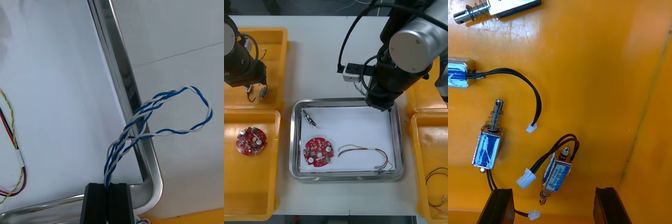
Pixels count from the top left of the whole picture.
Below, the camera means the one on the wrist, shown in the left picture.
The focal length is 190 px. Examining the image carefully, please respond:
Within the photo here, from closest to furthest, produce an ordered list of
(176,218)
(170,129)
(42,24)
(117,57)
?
(117,57)
(42,24)
(170,129)
(176,218)

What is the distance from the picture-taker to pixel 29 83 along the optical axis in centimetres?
21.2

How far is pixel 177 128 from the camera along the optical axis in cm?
22.1

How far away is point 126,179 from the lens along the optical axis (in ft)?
0.78

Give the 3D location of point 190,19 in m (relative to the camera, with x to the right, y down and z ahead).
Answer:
(0.082, -0.097, 0.187)

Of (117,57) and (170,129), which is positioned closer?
(117,57)

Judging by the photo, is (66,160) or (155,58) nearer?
(155,58)

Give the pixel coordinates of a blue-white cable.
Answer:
[140,123]

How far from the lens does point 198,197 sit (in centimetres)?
24.5

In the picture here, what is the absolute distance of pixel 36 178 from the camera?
0.25 metres

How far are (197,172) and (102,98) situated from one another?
0.489 feet

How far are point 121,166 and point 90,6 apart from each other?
0.19 meters

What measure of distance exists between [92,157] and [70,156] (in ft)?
0.09

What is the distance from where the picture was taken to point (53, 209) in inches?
9.61

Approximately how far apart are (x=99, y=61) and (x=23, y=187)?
0.20m

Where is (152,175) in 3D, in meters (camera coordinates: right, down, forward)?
(0.042, 0.068, 0.202)

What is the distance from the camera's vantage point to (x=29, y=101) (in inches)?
8.60

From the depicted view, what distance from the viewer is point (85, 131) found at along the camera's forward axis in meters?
0.22
